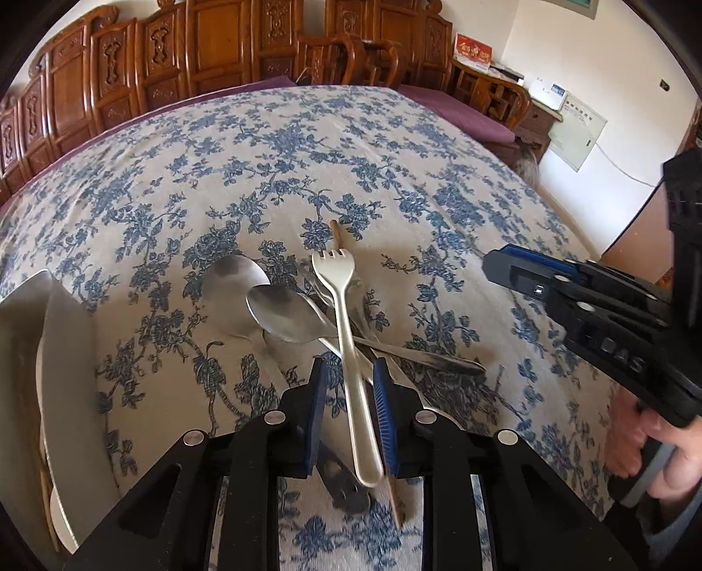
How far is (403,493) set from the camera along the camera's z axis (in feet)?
0.366

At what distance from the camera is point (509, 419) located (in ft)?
0.455

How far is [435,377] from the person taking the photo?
0.150 metres

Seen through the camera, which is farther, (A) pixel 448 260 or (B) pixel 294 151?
(B) pixel 294 151

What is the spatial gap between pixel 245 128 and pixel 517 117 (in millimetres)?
1161

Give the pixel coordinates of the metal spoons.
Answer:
(263, 303)

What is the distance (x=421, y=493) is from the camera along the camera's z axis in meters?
0.112

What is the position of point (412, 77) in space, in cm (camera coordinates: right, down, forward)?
(30.6, -109.9, 98.5)

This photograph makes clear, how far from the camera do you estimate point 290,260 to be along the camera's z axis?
0.593 ft

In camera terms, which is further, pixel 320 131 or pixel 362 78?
pixel 362 78

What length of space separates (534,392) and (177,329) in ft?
0.794

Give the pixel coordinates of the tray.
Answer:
(53,374)

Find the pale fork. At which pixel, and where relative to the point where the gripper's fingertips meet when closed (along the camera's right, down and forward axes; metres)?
(347, 334), offset (-0.002, -0.017, 0.007)

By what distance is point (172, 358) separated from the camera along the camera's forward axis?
13.2 cm

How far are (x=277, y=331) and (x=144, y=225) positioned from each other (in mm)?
173

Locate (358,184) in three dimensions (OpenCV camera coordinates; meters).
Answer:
(0.008, -0.108, 0.240)

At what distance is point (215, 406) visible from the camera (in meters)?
0.123

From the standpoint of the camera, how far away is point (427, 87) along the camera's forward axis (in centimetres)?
104.9

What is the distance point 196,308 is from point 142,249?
0.087 m

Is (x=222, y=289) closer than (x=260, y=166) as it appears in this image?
Yes
